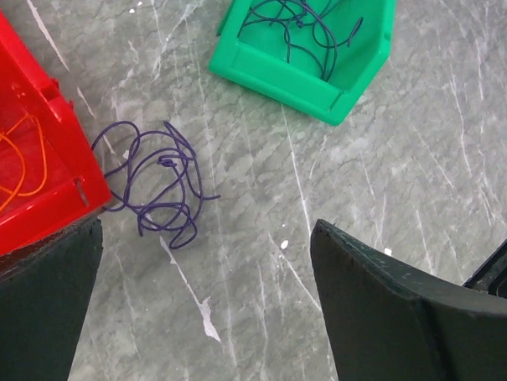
Give the lateral move that would center the gripper on the green bin seen at column 286, row 75. I need it in mm. No need to be exact. Tell me briefly.
55 mm to the right, approximately.
how far forward must the claw go to be level with the red bin seen at column 26, row 221
I need it in mm. No need to be exact. Tell me briefly.
26 mm forward.
How much does the wrist need to advance for the fingertips to be even with the green bin seen at column 286, row 75 in mm? No need to be exact. Tell me briefly.
Looks like 160 mm.
Identify whether the red bin seen at column 26, row 221 is left or right of the gripper in the image. Tell me briefly.
My answer: left.
